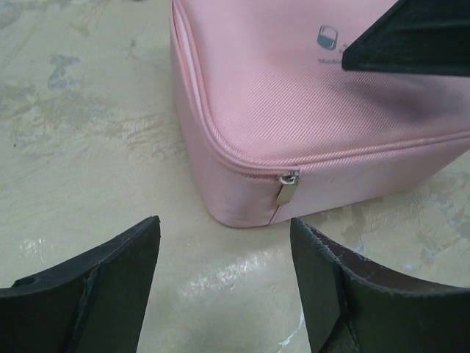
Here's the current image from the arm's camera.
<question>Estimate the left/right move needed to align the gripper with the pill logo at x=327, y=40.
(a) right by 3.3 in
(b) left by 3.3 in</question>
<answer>a</answer>
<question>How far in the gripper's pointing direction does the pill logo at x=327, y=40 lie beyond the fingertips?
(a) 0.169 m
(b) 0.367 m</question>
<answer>a</answer>
